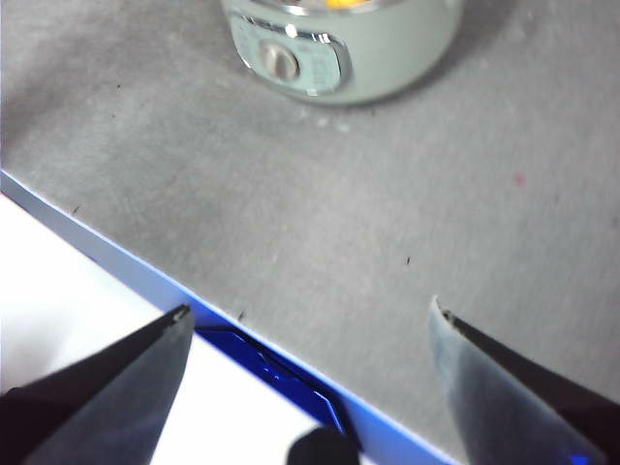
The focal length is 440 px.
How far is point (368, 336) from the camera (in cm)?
37.8
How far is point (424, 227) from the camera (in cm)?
40.7
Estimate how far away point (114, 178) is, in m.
0.47
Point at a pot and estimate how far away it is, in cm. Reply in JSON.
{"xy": [387, 49], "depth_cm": 37.7}
